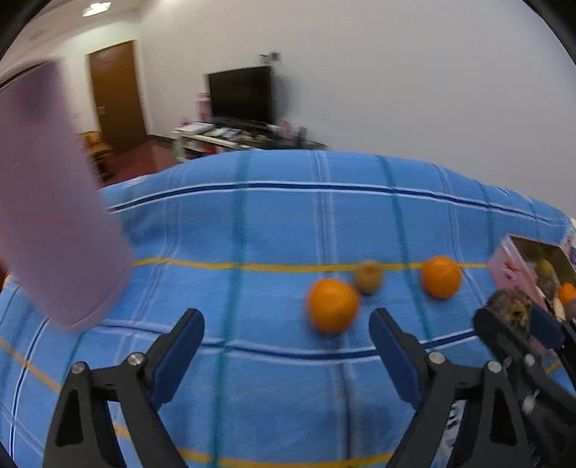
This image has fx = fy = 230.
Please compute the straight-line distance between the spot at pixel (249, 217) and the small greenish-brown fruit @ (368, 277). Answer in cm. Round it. Measured in 3D, the distance from the spot at pixel (249, 217) to the small greenish-brown fruit @ (368, 277) is 12 cm.
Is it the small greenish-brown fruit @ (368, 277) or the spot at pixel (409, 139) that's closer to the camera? Of the small greenish-brown fruit @ (368, 277) and the spot at pixel (409, 139), the lower depth value goes to the small greenish-brown fruit @ (368, 277).
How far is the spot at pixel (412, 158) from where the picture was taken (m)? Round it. From the viewpoint of this photo, the spot at pixel (412, 158) is 1.12 m away.
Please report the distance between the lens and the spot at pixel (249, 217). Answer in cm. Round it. Looking through the camera, the spot at pixel (249, 217) is about 21 cm away.
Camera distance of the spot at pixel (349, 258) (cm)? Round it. The spot at pixel (349, 258) is at a depth of 20 cm.
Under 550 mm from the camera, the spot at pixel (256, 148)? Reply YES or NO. NO.
